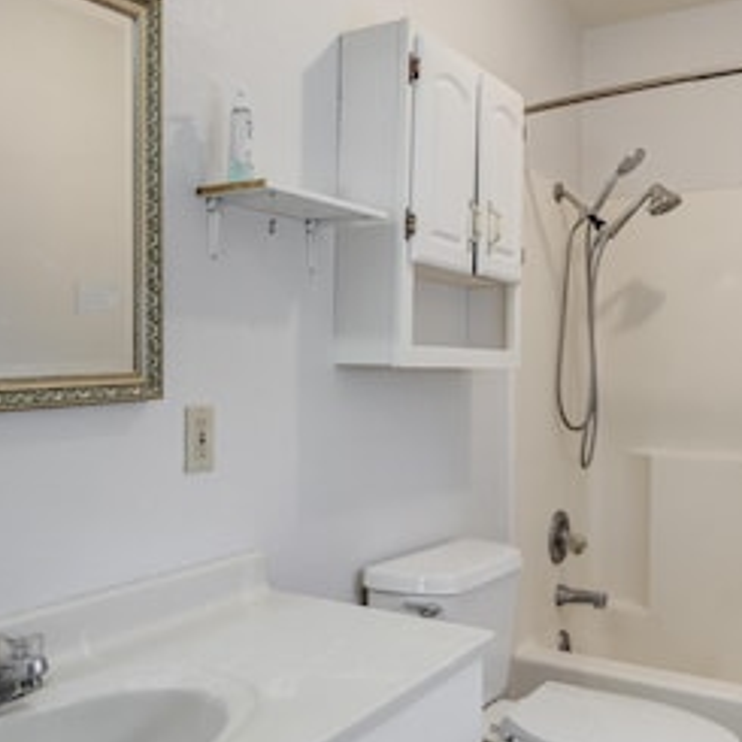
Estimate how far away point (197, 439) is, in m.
1.518
